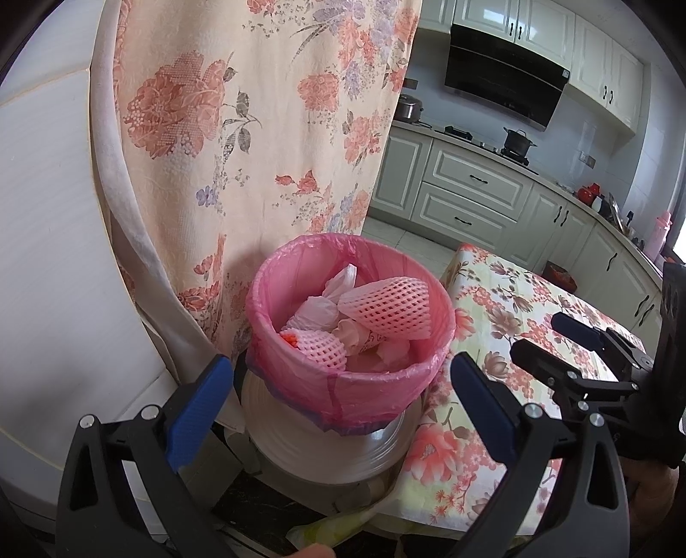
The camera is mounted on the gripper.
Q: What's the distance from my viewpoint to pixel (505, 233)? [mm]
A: 1593 millimeters or so.
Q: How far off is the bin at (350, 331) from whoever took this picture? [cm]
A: Around 35.0 centimeters.
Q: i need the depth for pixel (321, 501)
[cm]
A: Its depth is about 58.6 centimeters.
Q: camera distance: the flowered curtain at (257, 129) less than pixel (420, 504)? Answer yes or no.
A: No
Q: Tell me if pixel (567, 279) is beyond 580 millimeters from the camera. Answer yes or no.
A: Yes
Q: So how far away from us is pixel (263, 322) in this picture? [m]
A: I'd estimate 0.241 meters.
